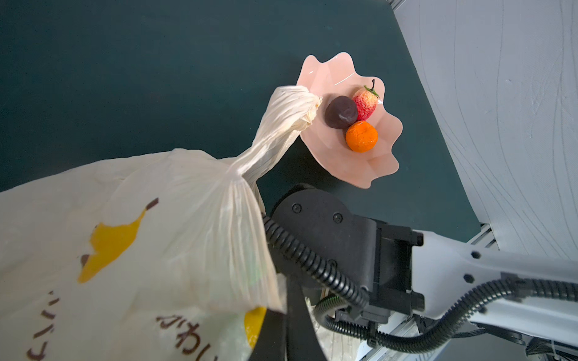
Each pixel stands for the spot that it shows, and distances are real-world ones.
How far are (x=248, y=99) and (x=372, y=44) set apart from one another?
415 mm

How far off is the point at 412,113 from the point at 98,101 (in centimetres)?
66.5

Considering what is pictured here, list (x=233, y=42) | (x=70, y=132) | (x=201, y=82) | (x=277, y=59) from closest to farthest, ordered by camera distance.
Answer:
(x=70, y=132) → (x=201, y=82) → (x=233, y=42) → (x=277, y=59)

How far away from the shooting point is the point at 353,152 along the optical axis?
0.410 m

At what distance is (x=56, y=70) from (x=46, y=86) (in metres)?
0.024

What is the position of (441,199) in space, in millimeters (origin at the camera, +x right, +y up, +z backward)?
(392, -46, -537)

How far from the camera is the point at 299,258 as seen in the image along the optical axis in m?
0.113

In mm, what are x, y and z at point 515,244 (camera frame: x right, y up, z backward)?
(603, -158, -560)

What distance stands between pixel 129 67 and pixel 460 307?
0.433m

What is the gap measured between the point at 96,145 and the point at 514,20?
84.1cm

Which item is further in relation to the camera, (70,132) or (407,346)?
(70,132)

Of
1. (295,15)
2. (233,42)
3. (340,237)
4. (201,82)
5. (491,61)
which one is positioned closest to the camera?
(340,237)

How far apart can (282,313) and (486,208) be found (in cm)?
76.4

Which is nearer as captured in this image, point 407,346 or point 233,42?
point 407,346

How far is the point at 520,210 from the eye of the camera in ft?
1.761

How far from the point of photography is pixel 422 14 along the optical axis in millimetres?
605

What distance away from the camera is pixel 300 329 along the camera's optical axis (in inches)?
2.64

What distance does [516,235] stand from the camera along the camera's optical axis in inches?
21.84

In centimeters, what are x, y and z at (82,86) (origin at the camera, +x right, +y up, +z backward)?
(-26.6, 11.4, -25.9)

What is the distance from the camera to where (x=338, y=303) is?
131mm

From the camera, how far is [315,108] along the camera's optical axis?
15.9cm

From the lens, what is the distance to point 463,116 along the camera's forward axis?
585 millimetres

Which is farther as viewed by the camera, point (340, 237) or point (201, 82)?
point (201, 82)
